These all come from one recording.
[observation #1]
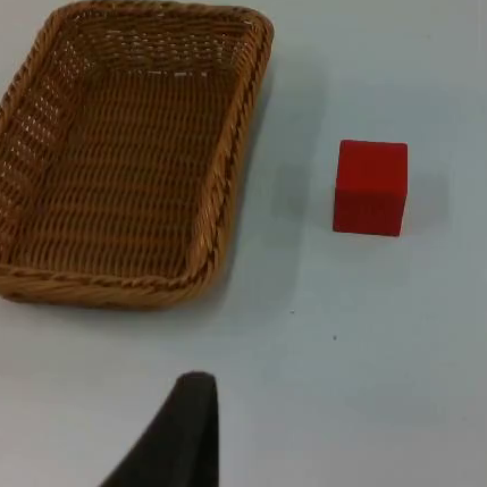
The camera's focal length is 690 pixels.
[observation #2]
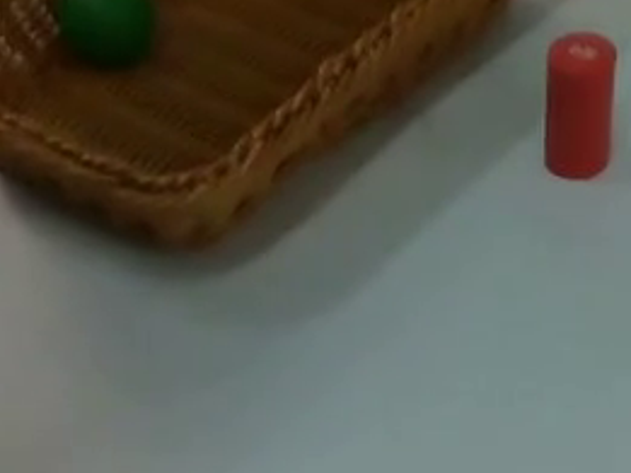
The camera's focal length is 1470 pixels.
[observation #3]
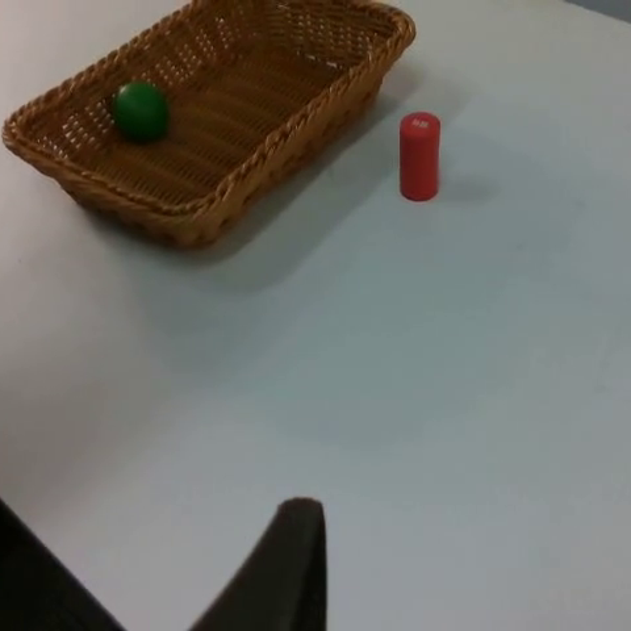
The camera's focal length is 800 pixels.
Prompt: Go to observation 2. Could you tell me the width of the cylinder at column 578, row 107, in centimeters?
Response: 2.9 centimeters wide.

